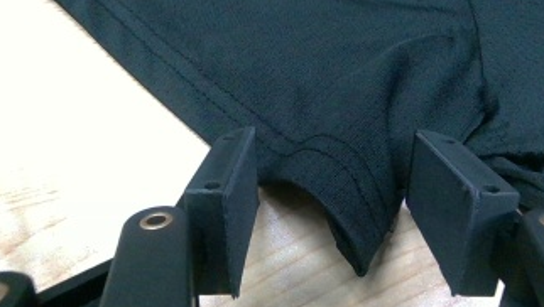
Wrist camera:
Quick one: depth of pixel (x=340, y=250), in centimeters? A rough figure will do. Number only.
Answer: 10
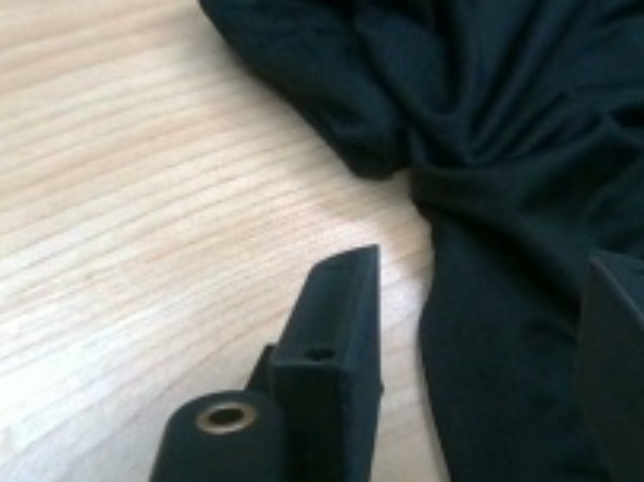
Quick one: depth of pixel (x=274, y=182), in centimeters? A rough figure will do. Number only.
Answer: 18
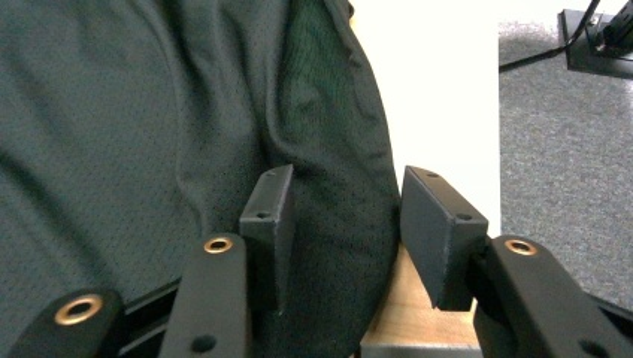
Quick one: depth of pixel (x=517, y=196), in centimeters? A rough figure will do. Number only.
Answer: 83
